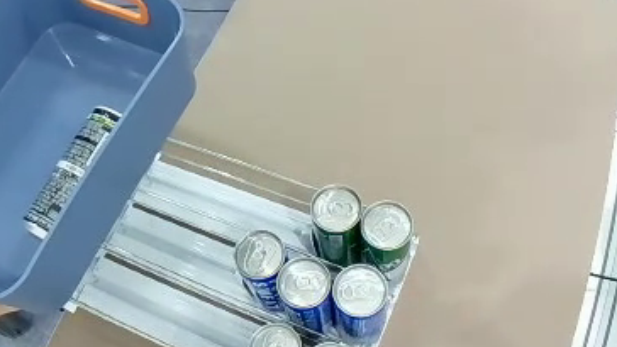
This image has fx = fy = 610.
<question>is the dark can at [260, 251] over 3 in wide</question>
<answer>nope</answer>
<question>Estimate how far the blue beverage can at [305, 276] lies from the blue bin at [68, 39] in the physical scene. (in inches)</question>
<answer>~13.1 in</answer>
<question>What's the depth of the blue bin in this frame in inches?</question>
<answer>~22.9 in</answer>
